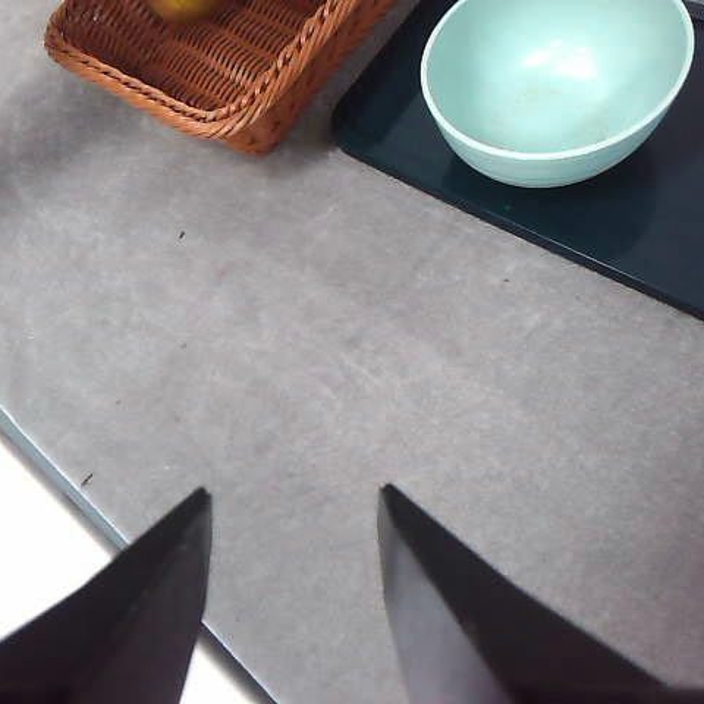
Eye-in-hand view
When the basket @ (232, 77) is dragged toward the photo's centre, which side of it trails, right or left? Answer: left
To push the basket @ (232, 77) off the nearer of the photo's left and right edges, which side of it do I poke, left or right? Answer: right
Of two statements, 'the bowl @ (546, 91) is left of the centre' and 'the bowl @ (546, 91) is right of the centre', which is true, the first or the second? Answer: the second
